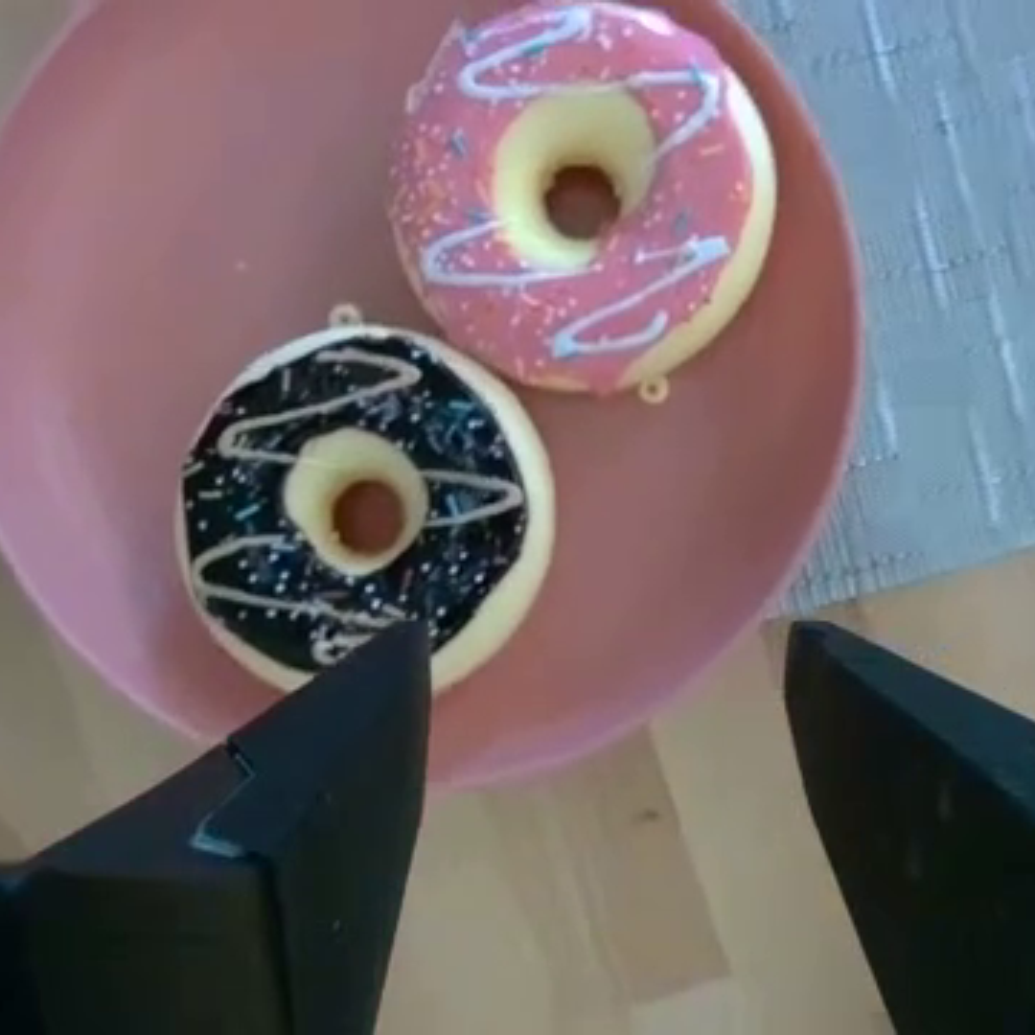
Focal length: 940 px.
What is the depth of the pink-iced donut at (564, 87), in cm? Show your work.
Physical span ≈ 7.9 cm
Edges: (392, 198), (774, 198)
Span in pixels = 774 − 392 = 382 px
Depth = focal length × physical span / span in pixels = 940 × 7.9 / 382 = 19.4 cm
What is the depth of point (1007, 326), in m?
0.23
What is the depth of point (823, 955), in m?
0.23
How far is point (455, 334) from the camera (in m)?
0.20
